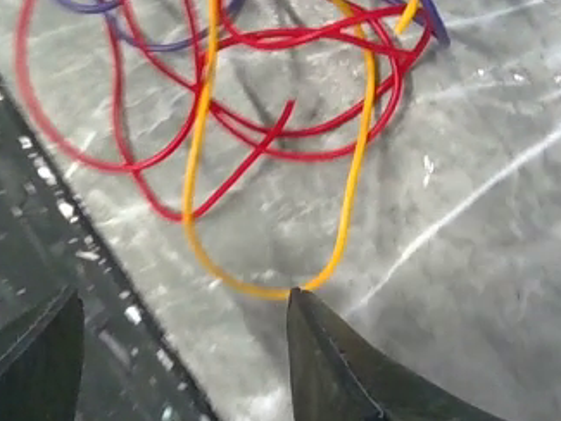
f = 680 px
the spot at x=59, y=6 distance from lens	0.193 meters
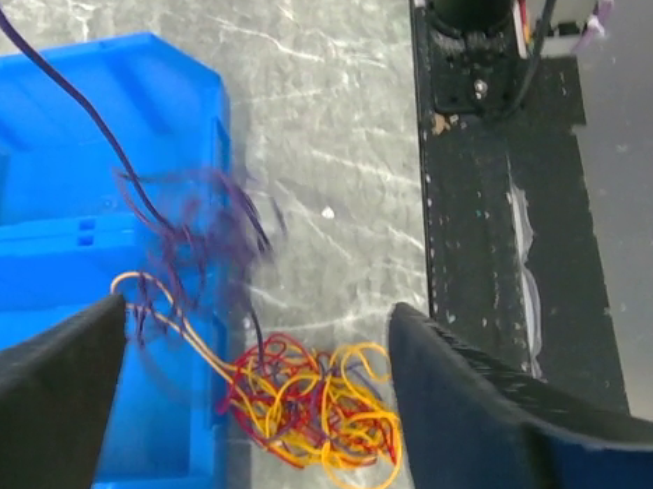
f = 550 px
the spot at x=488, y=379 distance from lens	0.094 meters
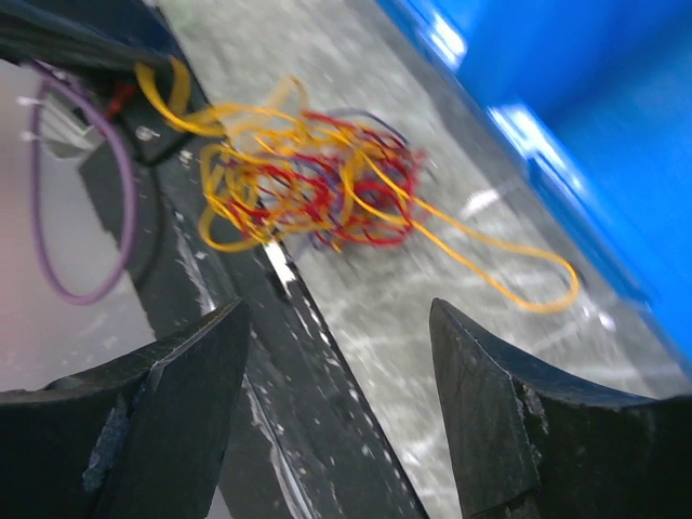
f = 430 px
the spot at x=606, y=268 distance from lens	0.181 meters
